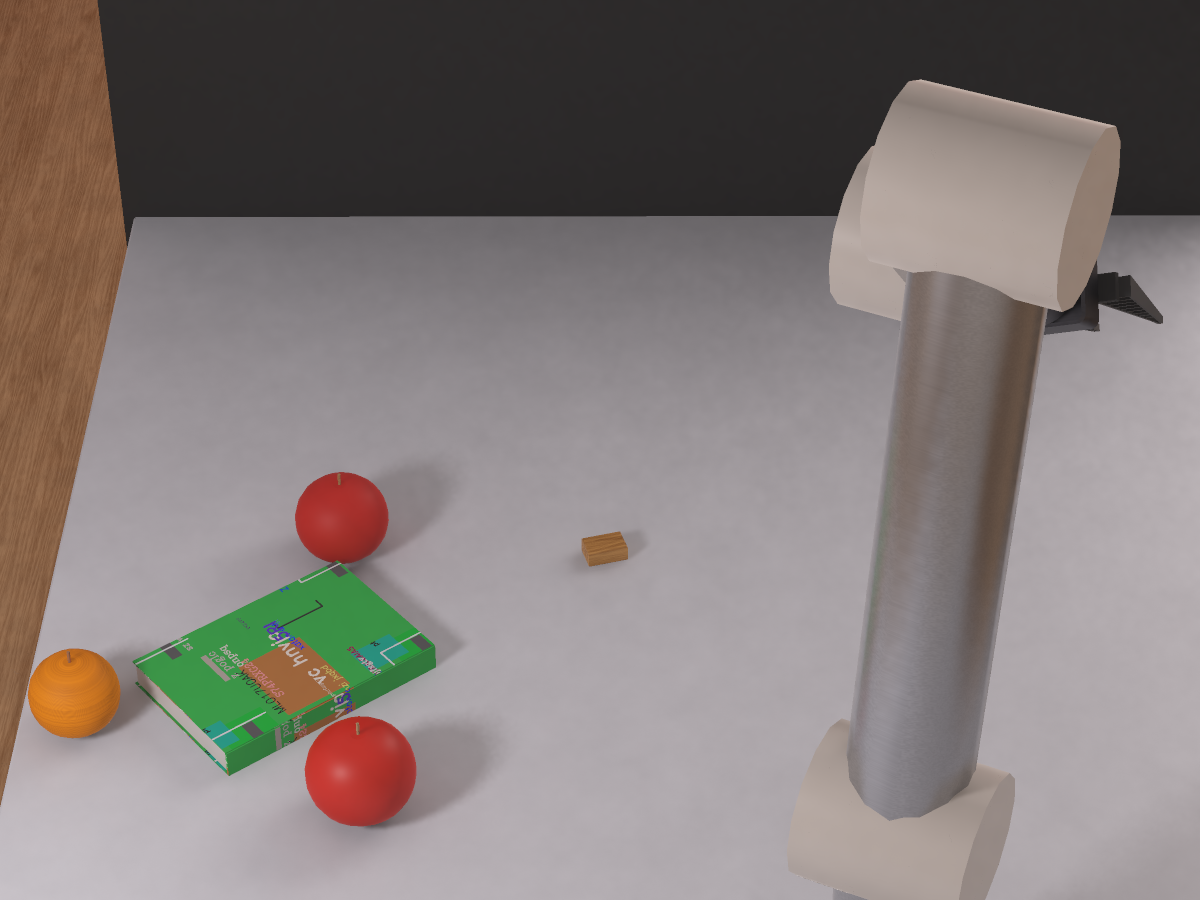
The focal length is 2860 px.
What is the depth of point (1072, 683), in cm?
225.5
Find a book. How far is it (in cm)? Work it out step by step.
Location: (283, 666)
Edges: (174, 721), (391, 607)
Size in the image = sqrt((391 - 174)**2 + (721 - 607)**2) = 245 px
Actual size ~ 19.8 cm
Depth = focal length * actual size / size in the image = 2860 * 19.8 / 245 = 231.1 cm
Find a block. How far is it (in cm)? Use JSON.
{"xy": [604, 549], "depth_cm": 236.2}
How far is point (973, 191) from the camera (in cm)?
159.2
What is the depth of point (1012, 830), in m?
2.13
